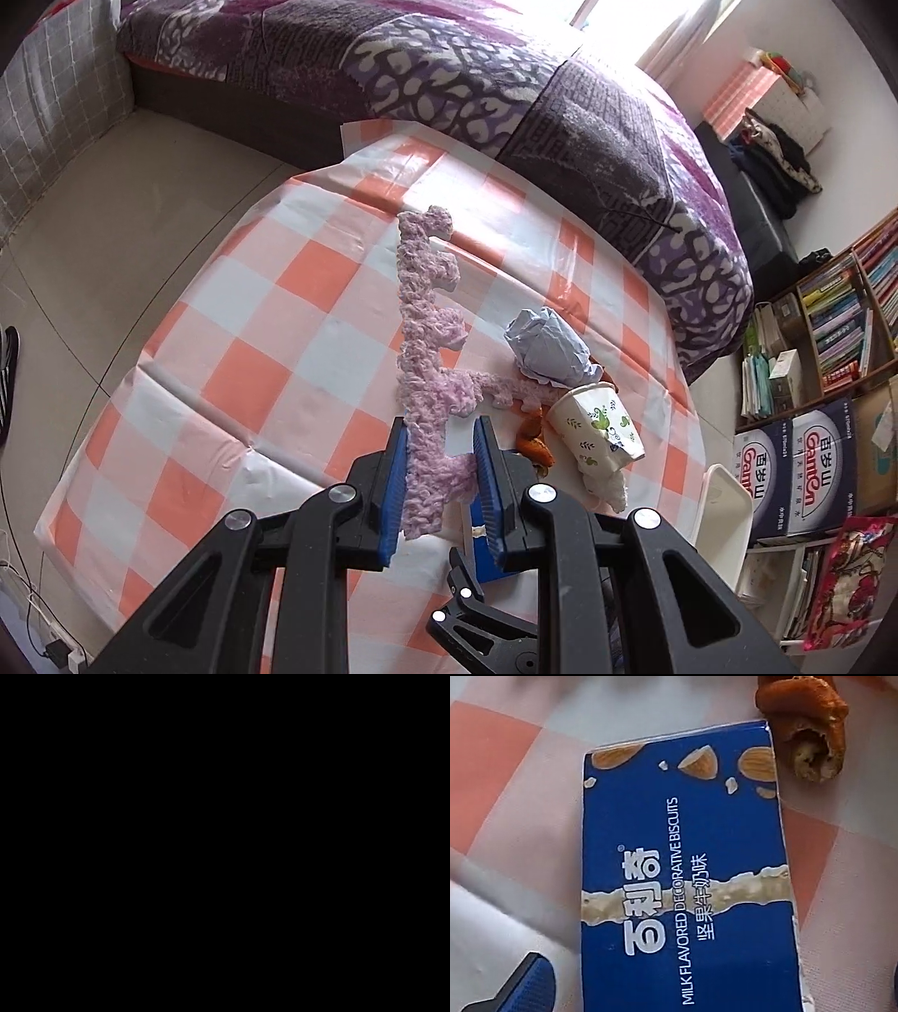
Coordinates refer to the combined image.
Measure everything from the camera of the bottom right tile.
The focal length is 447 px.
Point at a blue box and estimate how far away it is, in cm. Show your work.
Pixel: (688, 901)
Edge pixels: (581, 915), (792, 892)
Size in the image = √((792 - 581)² + (915 - 892)²) = 212 px
Physical size ≈ 5.3 cm
Distance = focal length × physical size / size in the image = 447 × 5.3 / 212 = 11.2 cm
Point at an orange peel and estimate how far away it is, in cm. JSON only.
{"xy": [802, 706], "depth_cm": 12.2}
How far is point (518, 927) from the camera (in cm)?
12.7
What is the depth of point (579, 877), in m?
0.131
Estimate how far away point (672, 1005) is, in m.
0.099
